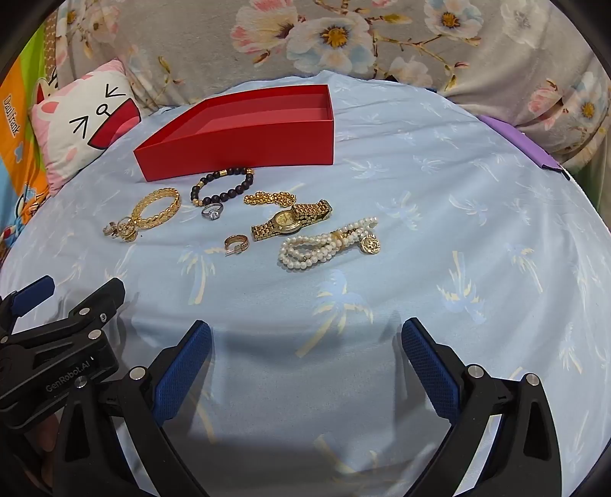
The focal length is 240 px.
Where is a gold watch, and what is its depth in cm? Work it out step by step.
Pixel: (287, 221)
Edges: (253, 236), (329, 203)
Span in the image = sqrt((329 - 253)^2 + (236 - 203)^2) = 83 px
Actual span: about 6.1 cm
Depth = focal length * actual span / span in the image = 240 * 6.1 / 83 = 17.6 cm
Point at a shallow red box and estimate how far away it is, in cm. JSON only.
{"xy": [285, 125], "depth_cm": 19.9}
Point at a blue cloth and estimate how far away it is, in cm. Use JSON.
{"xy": [310, 399], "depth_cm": 9.9}
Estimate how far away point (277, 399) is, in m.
0.10
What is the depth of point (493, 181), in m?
0.22
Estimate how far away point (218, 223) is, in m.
0.18
